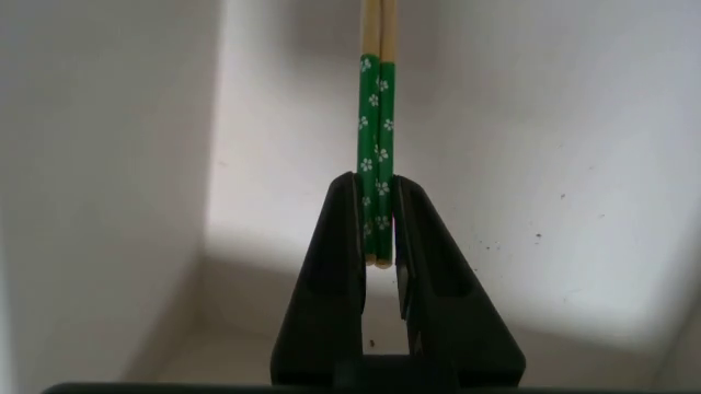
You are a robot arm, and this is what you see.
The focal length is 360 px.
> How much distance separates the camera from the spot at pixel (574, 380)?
Around 25.1 centimetres
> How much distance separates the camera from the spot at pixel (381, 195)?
Around 11.5 centimetres
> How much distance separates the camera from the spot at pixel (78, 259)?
Around 13.5 centimetres
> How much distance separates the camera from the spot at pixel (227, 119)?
Around 22.0 centimetres
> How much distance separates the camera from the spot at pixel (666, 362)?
Around 22.9 centimetres
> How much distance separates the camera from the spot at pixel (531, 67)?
Around 18.6 centimetres
